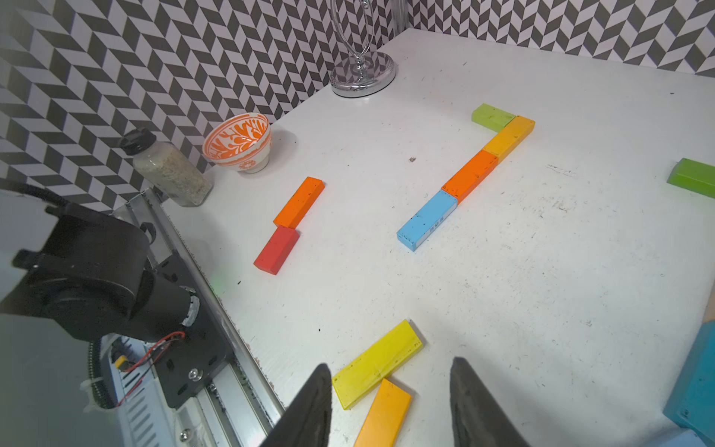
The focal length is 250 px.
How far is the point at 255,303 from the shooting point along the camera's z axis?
0.302 meters

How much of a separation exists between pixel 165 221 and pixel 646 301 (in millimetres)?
631

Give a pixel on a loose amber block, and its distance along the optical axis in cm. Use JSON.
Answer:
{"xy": [384, 416], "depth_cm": 21.2}

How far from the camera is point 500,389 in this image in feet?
0.707

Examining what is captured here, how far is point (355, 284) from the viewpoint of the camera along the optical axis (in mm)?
293

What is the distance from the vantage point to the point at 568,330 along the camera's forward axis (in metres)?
0.230

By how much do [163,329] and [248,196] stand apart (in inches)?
8.30

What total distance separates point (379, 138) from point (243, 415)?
398 millimetres

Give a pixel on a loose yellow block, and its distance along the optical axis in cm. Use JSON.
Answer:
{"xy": [366, 370], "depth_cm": 23.3}

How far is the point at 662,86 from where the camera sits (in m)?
0.387

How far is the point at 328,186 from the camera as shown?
393 mm

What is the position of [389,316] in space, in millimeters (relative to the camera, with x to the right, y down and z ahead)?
(20, 84, 267)

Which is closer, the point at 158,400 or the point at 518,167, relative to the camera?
the point at 158,400

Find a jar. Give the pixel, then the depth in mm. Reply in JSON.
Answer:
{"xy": [170, 170], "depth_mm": 372}

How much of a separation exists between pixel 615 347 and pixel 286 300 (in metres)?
0.323

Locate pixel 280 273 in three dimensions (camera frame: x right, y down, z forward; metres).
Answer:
(-0.115, 0.051, 0.319)

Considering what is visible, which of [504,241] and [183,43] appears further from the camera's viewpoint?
[183,43]

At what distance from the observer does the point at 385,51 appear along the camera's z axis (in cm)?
62.9

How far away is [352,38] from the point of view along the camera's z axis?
61.7cm

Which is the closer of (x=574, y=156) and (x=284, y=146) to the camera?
(x=574, y=156)
